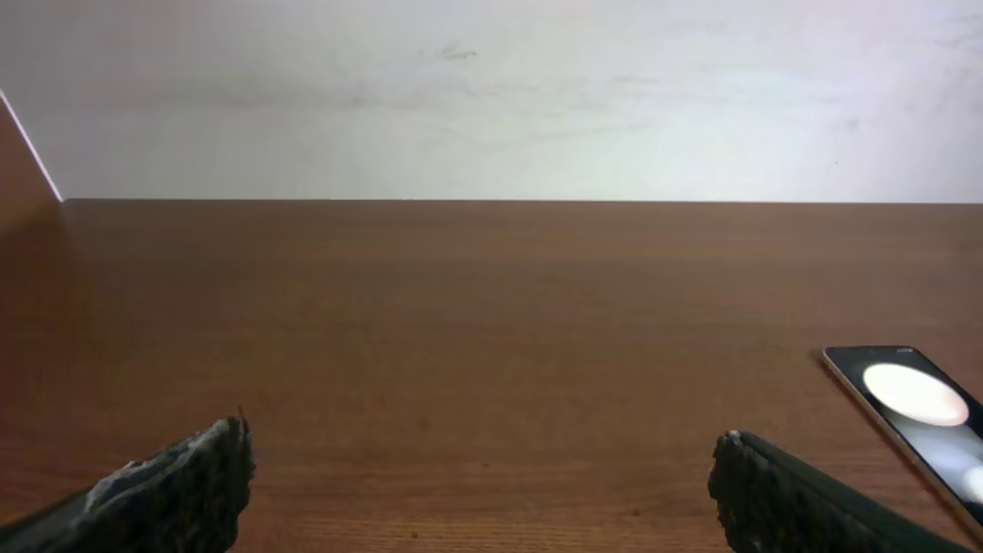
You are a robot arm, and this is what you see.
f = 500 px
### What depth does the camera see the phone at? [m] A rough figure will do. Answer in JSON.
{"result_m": 0.32}

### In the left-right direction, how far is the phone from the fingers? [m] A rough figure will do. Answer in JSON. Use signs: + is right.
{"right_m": 0.28}

